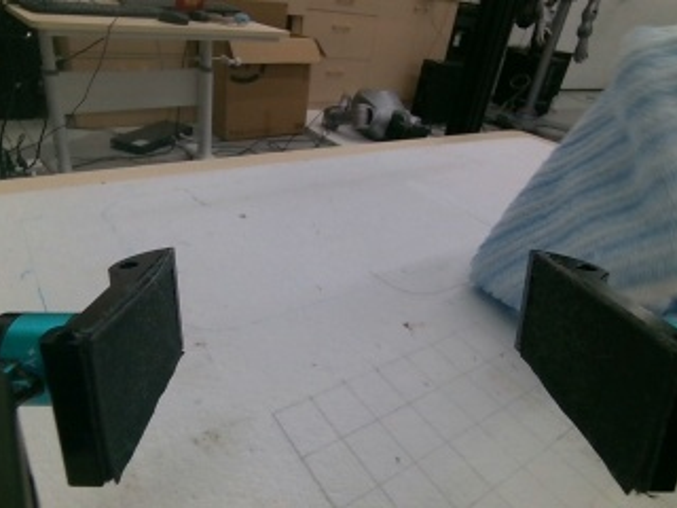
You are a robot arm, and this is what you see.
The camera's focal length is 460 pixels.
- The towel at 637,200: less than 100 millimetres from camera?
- No
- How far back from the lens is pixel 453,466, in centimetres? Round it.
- About 19 centimetres
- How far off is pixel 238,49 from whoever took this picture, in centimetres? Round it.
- About 212 centimetres
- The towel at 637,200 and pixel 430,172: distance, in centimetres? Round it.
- About 30 centimetres
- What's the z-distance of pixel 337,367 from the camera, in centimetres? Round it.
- About 22 centimetres
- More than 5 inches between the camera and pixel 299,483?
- Yes
